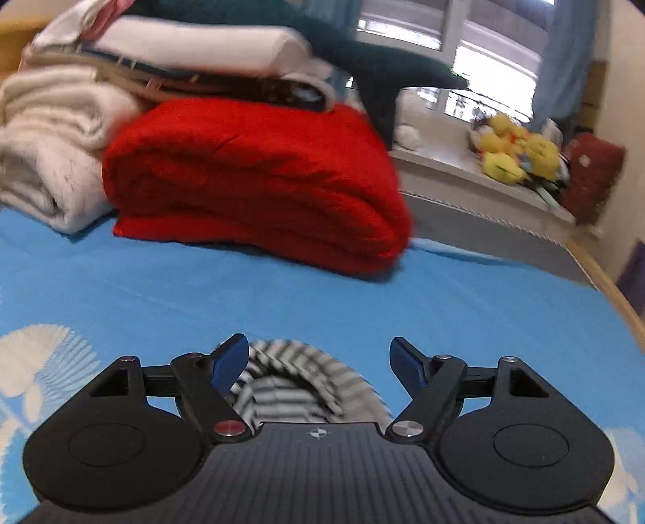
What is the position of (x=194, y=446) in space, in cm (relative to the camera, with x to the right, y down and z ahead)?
(-2.5, 3.4, 4.9)

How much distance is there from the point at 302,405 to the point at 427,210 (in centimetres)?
69.3

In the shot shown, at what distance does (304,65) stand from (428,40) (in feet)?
5.124

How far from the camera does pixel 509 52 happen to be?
1313mm

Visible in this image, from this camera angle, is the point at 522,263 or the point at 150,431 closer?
the point at 150,431

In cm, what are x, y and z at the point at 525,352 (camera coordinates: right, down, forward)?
(35.4, 13.9, 42.2)

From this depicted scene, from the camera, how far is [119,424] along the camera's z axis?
5.0 centimetres

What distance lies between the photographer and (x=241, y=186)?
17.00 inches

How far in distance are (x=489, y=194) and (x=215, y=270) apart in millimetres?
891

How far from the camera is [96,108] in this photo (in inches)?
16.47

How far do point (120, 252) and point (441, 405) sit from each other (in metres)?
0.560

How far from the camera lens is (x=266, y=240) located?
1.647ft

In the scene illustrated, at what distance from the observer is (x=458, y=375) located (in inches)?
3.13

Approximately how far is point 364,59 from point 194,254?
1.644 ft

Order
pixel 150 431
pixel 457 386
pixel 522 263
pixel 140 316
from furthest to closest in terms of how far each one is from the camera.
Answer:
pixel 522 263 → pixel 140 316 → pixel 457 386 → pixel 150 431

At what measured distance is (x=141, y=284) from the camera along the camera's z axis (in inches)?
16.13

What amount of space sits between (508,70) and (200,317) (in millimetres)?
2183

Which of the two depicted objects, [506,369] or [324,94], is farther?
[324,94]

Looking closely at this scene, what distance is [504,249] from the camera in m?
0.724

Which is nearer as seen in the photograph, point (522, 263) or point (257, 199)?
point (257, 199)

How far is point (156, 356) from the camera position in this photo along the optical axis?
31.8 cm

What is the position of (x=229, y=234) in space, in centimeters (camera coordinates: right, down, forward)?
(-15.8, -6.5, 49.8)

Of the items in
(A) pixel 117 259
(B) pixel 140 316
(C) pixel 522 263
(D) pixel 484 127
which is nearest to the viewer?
(B) pixel 140 316
